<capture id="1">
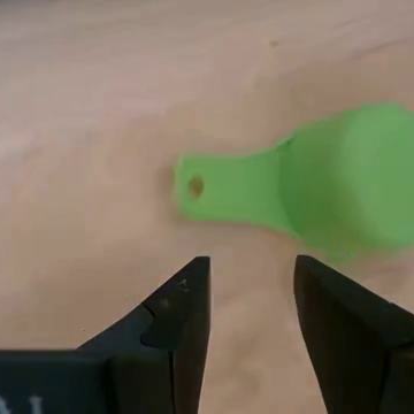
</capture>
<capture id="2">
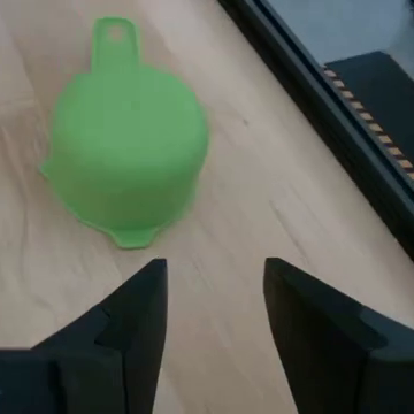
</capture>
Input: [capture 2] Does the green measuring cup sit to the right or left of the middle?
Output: left
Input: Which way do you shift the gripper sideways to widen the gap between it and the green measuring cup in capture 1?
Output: left
